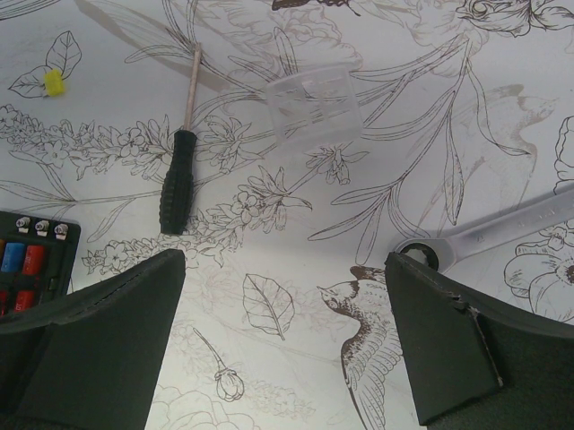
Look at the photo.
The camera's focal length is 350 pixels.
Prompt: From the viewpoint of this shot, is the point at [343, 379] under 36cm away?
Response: yep

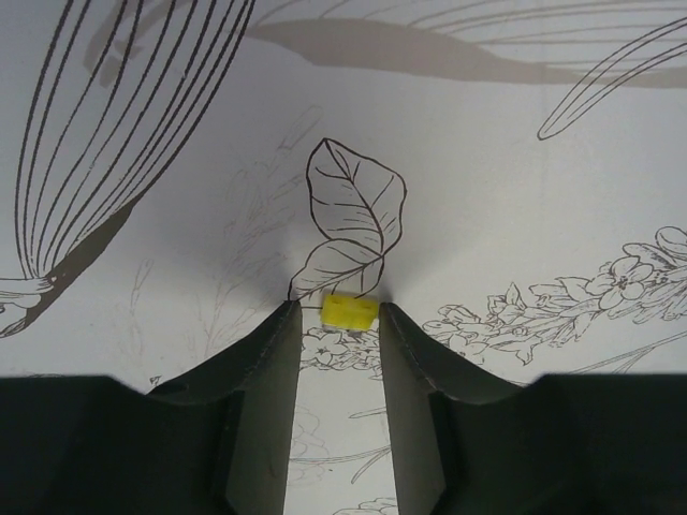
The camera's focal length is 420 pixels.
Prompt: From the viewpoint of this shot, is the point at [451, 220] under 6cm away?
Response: nope

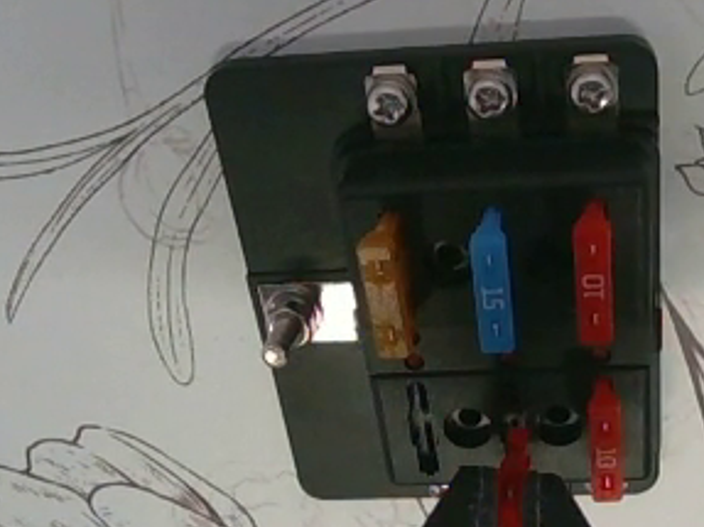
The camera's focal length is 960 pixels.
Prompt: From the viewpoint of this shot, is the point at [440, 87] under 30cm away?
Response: yep

